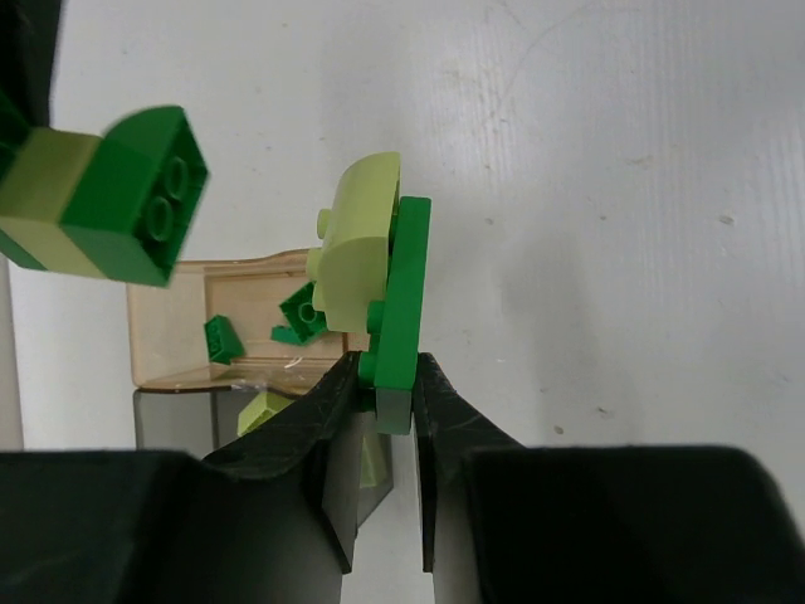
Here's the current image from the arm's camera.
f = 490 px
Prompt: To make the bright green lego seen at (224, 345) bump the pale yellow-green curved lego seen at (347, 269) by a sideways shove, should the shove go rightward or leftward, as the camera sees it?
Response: rightward

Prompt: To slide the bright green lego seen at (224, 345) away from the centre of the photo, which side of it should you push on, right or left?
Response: right

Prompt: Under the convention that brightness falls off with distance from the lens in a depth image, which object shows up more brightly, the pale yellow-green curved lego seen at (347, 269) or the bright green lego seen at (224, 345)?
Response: the pale yellow-green curved lego

